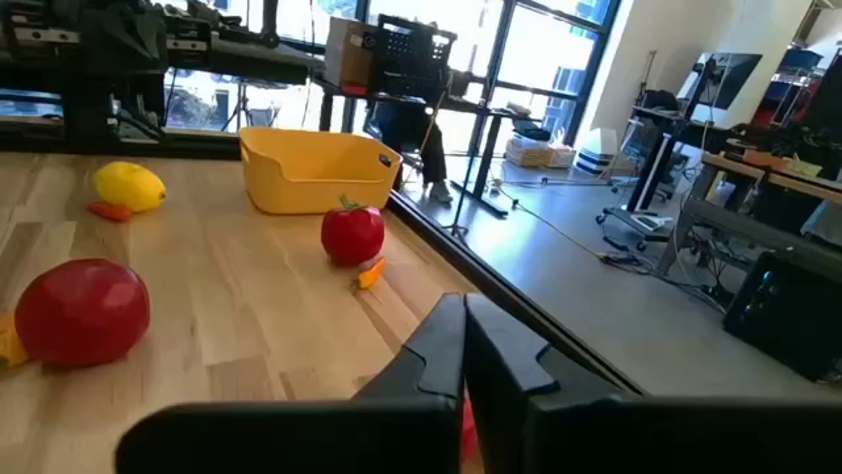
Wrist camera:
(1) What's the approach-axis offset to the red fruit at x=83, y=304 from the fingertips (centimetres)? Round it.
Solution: 12 cm
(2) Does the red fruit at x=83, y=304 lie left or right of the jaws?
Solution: Left
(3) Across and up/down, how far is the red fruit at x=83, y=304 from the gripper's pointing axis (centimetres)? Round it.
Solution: Left 22 cm, down 7 cm
